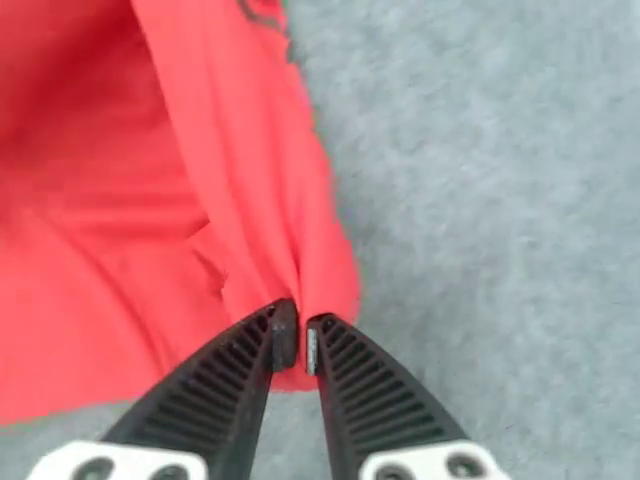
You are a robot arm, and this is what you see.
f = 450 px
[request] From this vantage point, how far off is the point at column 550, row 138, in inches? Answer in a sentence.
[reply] The camera sees the point at column 550, row 138 at a depth of 12 inches.
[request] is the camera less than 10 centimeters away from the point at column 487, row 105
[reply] no
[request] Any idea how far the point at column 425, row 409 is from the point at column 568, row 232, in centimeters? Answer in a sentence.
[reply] Going straight from the point at column 425, row 409 to the point at column 568, row 232 covers 28 centimeters.
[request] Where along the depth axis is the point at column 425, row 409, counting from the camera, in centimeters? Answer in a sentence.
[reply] The z-distance from the camera to the point at column 425, row 409 is 9 centimeters.
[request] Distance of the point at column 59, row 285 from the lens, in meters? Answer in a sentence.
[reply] The distance from the camera to the point at column 59, row 285 is 0.21 meters.
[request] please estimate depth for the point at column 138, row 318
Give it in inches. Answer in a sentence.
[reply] Looking through the camera, the point at column 138, row 318 is about 9 inches away.
